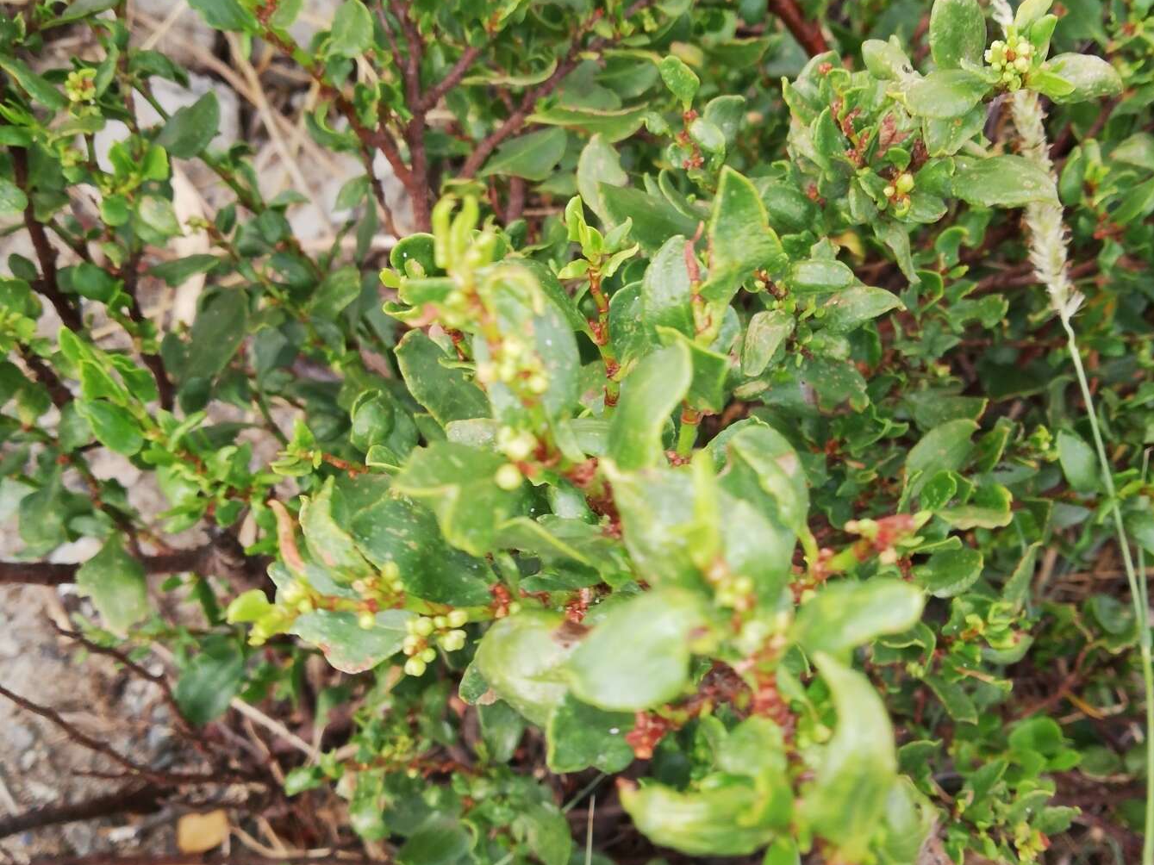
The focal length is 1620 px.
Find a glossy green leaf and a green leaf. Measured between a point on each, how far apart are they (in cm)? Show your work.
Glossy green leaf: pixel (639, 650), depth ≈ 29.7 cm
Green leaf: pixel (862, 783), depth ≈ 28.8 cm
Difference across the image ≈ 4.6 cm
Depth difference = 29.7 − 28.8 = 0.9 cm
Straight-line distance = √(difference across the image² + depth difference²) = √(4.6² + 0.9²) = 4.7 cm
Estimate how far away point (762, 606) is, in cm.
30.7
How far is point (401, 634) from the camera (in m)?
0.372
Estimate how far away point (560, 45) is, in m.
0.531
